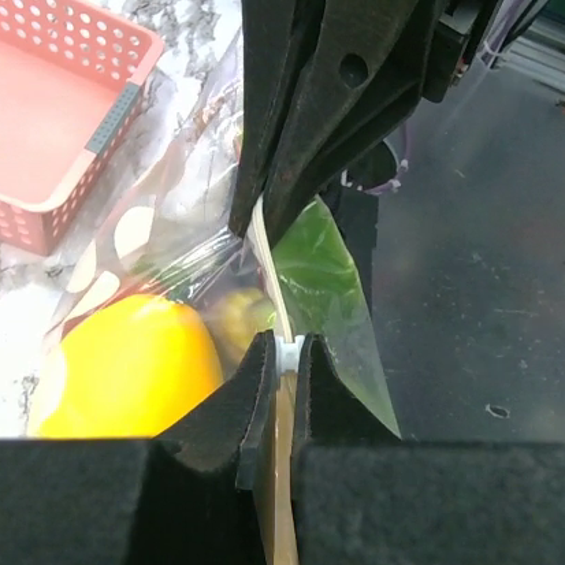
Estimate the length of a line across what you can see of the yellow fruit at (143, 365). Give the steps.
Physical size ≈ 5.2 cm
Edge pixels: (66, 365), (219, 365)
Apparent size = 219 − 66 = 153 px
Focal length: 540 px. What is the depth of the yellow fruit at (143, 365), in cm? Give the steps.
Distance from the camera = focal length × physical size ÷ apparent size = 540 × 5.2 ÷ 153 = 18.4 cm
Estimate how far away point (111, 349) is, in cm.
18.5
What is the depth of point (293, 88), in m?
0.153
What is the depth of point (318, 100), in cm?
14.8
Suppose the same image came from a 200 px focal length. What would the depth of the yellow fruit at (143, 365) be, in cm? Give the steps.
Distance from the camera = focal length × physical size ÷ apparent size = 200 × 5.2 ÷ 153 = 6.8 cm
